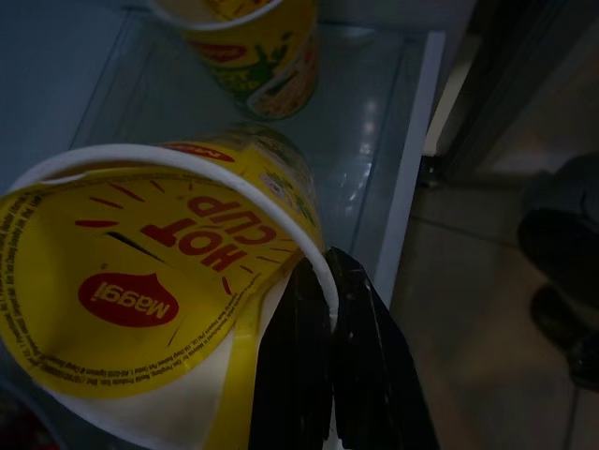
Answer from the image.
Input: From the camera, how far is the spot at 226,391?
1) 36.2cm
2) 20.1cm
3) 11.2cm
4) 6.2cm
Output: 3
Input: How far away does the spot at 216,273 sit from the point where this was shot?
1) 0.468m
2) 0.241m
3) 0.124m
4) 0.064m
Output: 3
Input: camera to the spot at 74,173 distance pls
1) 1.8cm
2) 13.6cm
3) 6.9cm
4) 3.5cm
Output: 3
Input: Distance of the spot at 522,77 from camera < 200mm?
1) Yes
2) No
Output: 2
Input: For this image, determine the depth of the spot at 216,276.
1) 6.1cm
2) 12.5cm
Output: 2
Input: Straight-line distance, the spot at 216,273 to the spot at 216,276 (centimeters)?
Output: 0.1cm
